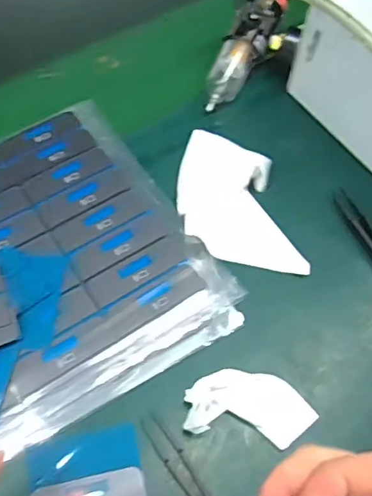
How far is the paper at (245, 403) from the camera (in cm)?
34.0
